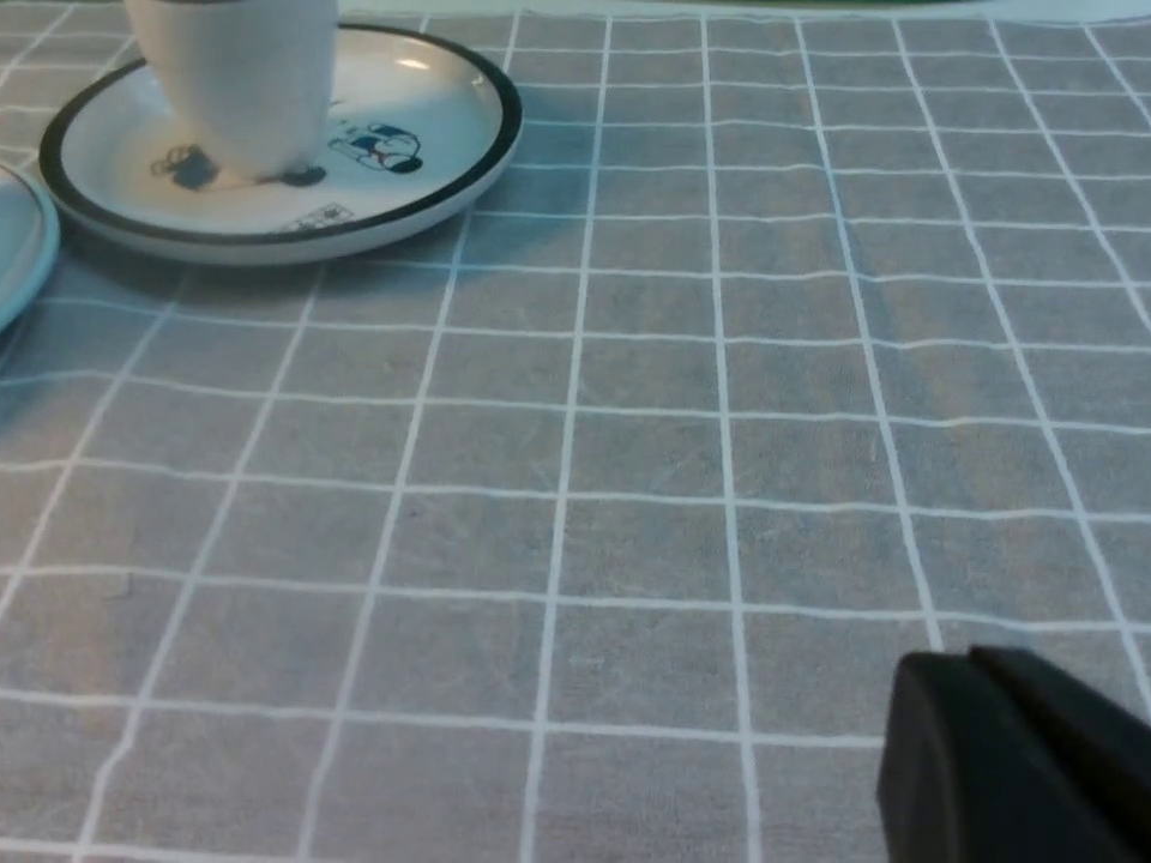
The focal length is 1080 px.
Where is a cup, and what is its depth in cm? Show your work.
Pixel: (241, 52)
Endpoints: (162, 90), (331, 90)
Size in pixels = 331 − 162 = 169 px
Actual size ≈ 6.2 cm
Distance = focal length × actual size / size in pixels = 1080 × 6.2 / 169 = 39.6 cm
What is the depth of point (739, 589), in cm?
28.4
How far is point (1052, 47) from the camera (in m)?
0.525
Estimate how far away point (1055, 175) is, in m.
0.436
